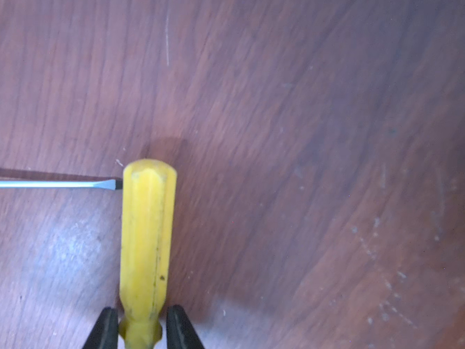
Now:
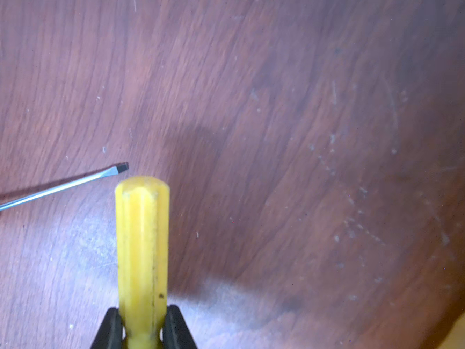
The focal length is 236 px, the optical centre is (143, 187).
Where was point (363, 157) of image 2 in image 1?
[405, 242]
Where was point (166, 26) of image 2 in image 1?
[204, 86]
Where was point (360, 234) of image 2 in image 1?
[393, 316]
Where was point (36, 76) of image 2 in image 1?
[40, 130]
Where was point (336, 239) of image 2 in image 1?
[369, 321]
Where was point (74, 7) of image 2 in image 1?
[92, 51]
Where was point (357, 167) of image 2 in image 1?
[398, 251]
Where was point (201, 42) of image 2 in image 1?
[244, 109]
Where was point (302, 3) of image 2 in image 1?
[361, 76]
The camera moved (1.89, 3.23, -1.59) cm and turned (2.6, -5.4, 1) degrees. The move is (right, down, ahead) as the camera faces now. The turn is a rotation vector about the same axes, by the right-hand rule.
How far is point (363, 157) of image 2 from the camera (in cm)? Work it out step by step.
Same point in image 1: (405, 242)
Lens distortion: small
With the camera's turn undone = (405, 242) rotated by (-2.6, 5.4, -1) degrees = (466, 256)
Shift in x = 466 − 363 = 103 px
Pixels from centre = 466 − 143 = 323 px
Depth = (focal length × move right − pixels from centre × move ahead) ÷ shift = (236 × 1.89 − 323 × (-1.59)) ÷ 103 = (446.04 − (-513.57)) ÷ 103 = 959.61 ÷ 103 = 9.3 cm
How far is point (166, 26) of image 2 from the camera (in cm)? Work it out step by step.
Same point in image 1: (204, 86)
Lens distortion: small, but non-square pixels can throw off triangulation
Depth by eye ≈ 9.7 cm
